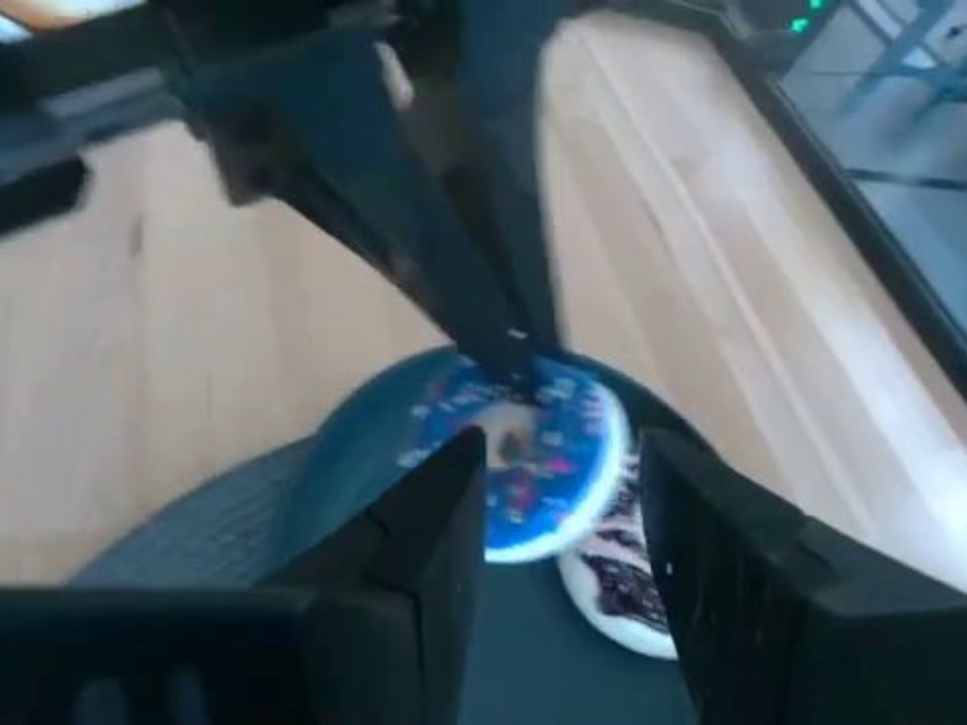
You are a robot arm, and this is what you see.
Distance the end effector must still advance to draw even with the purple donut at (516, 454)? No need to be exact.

0.02 m.

